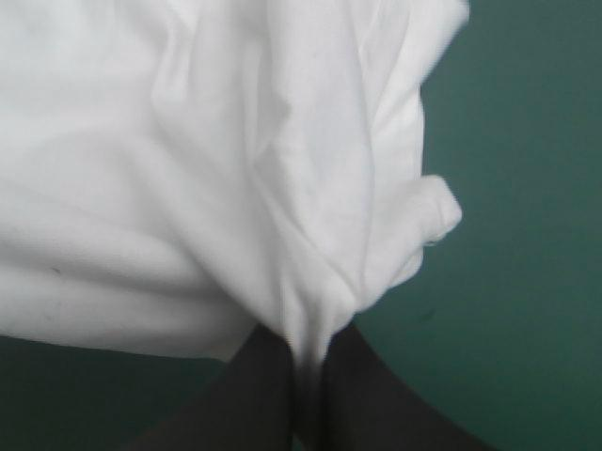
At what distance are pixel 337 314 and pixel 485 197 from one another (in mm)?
156

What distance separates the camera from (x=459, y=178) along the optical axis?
9.12 inches

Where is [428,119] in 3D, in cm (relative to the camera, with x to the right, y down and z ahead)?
(6.3, -4.1, 23.0)

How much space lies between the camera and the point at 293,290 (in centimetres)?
11.7

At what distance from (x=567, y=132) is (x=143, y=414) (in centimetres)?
25.0

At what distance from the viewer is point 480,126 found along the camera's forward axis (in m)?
0.231

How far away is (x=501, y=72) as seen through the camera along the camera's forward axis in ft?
0.753

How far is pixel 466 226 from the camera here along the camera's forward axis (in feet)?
0.763

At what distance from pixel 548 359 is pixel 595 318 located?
0.103 feet

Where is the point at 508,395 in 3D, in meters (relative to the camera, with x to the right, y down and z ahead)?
(0.105, 0.097, 0.236)

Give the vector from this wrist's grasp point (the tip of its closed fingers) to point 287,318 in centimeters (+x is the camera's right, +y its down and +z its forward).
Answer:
(-0.4, -0.7, -2.1)

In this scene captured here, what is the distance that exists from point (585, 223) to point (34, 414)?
0.286 m

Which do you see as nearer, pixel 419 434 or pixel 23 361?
pixel 419 434

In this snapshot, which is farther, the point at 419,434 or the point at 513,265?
the point at 513,265

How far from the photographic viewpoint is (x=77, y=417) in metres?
0.227

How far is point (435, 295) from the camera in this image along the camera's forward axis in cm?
23.3

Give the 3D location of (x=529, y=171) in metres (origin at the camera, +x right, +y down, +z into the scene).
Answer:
(0.114, -0.016, 0.233)

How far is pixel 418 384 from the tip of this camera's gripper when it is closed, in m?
0.139

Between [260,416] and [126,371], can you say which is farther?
[126,371]

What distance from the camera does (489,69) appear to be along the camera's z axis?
0.229 meters

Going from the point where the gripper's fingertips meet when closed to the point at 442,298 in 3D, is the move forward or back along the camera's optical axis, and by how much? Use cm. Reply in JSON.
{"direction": "forward", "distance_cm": 11.1}

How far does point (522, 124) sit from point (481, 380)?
0.129 m

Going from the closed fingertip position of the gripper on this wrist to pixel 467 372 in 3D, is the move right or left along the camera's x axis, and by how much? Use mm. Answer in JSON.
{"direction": "right", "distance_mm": 82}

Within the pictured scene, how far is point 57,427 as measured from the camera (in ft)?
0.744

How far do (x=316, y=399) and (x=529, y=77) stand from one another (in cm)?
20.1
